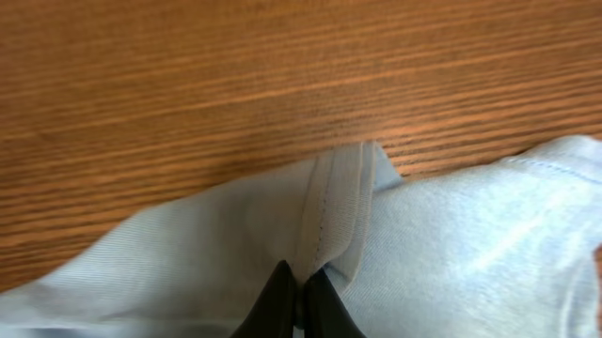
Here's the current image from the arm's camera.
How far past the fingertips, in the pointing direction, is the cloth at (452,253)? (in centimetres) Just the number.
1.0
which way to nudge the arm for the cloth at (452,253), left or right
right
